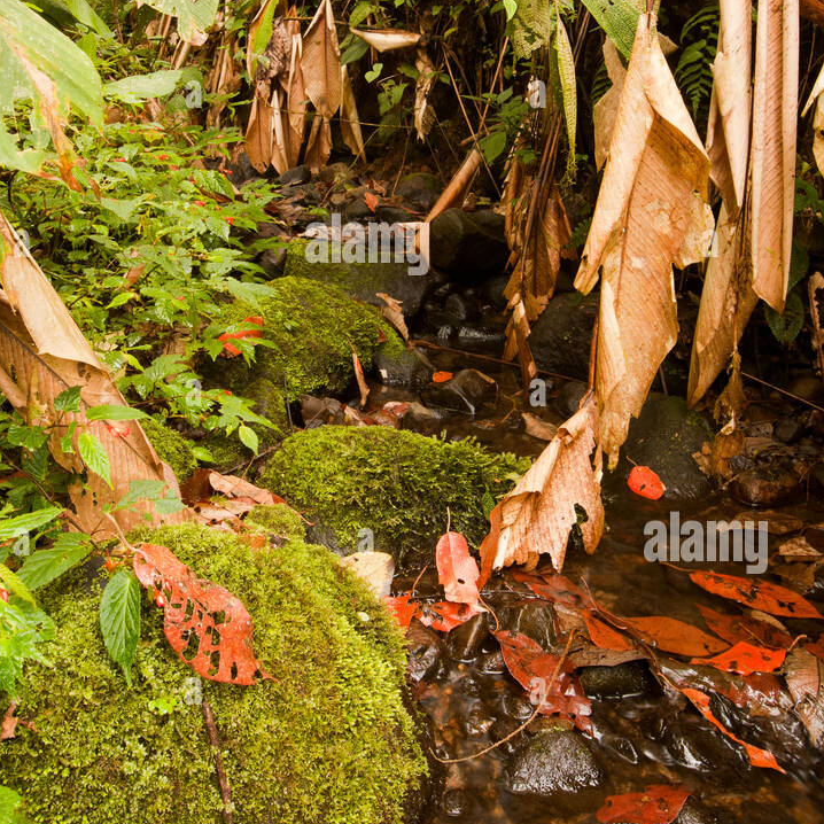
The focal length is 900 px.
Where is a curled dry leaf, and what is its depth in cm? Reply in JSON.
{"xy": [642, 233], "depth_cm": 119.2}
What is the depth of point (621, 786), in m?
1.349
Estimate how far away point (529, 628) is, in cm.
162.4
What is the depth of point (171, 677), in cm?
119.4
